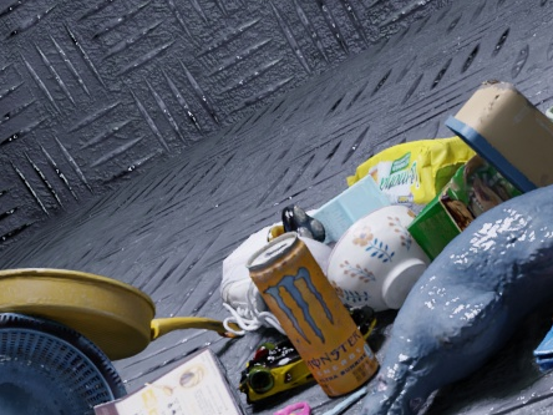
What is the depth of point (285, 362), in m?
1.09
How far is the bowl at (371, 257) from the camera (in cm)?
113.0
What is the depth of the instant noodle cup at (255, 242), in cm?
148.5
